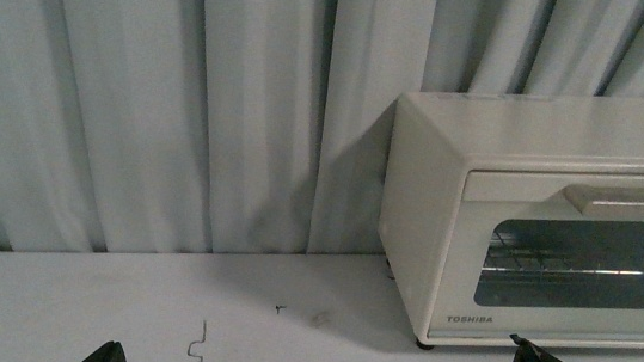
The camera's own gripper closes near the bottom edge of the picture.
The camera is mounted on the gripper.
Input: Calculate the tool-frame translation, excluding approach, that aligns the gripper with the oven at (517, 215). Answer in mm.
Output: Right 183 millimeters, then down 91 millimeters.
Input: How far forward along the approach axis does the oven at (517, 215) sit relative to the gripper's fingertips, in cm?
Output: 24.6 centimeters.
